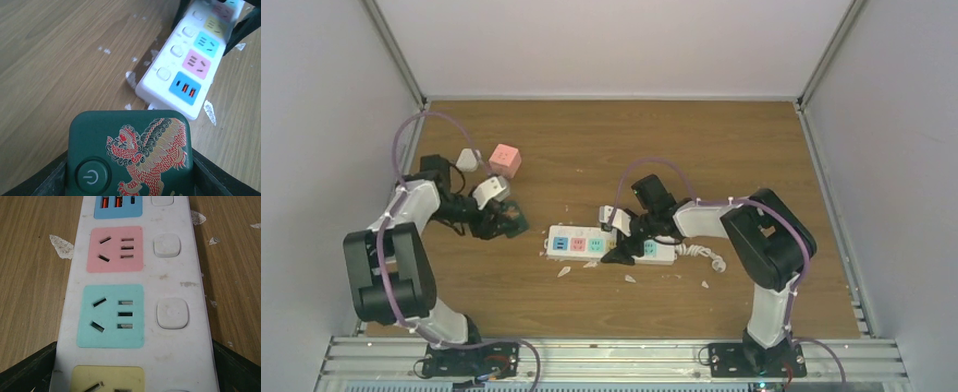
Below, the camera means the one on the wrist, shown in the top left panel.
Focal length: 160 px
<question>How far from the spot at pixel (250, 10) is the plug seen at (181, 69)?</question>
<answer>Approximately 271 mm.</answer>
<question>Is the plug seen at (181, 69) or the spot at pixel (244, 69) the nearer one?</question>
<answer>The plug seen at (181, 69) is closest.</answer>
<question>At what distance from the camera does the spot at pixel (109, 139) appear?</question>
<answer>It's about 76 mm away.</answer>
